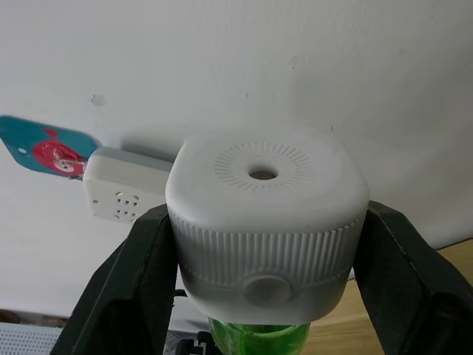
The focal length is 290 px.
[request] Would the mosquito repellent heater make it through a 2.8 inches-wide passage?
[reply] Yep.
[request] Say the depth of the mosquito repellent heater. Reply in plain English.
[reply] It's about 2.7 inches away.
